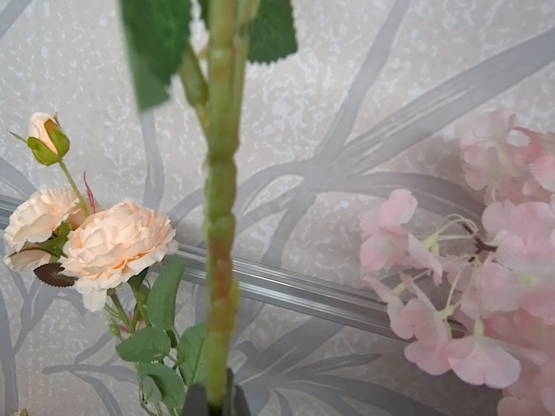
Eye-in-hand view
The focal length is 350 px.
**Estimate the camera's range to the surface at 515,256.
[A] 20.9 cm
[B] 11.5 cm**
[A]

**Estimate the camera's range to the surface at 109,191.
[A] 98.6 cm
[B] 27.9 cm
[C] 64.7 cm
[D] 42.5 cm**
[D]

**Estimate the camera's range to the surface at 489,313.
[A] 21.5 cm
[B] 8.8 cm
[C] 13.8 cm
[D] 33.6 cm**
[A]

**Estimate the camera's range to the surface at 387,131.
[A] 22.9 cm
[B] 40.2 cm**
[B]

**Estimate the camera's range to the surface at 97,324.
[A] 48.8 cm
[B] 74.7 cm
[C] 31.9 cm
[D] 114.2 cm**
[A]

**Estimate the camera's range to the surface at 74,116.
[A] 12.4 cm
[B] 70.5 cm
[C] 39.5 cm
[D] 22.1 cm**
[C]

